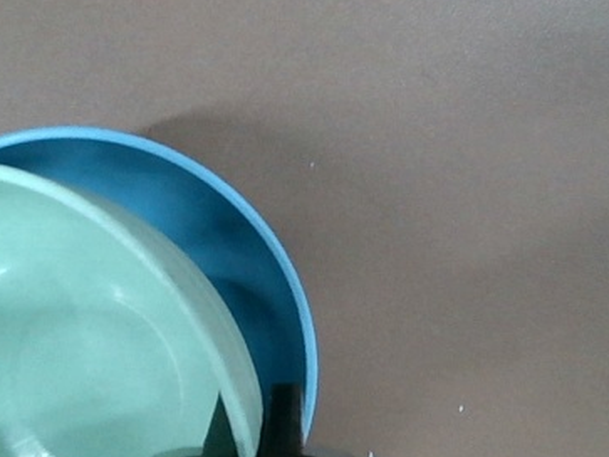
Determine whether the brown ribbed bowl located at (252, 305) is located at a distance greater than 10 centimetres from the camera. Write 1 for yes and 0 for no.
Not in the image.
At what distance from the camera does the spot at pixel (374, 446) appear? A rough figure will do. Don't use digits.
Twenty-four centimetres.
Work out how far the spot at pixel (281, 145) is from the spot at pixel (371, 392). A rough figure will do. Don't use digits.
Nine centimetres.
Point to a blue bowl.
(240, 266)
